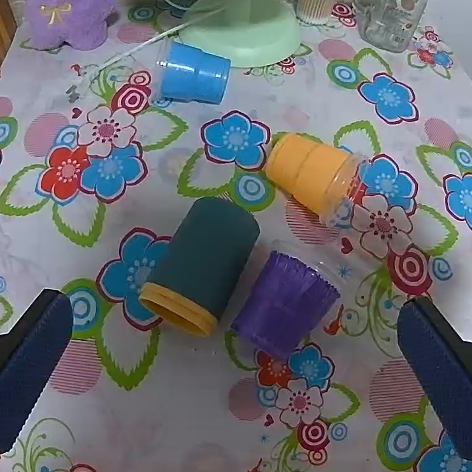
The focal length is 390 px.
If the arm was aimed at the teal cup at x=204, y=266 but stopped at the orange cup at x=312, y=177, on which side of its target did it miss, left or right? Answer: right
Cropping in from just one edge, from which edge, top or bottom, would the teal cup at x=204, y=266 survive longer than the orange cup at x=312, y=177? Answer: top
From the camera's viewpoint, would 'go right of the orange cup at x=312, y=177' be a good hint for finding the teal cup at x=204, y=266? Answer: no
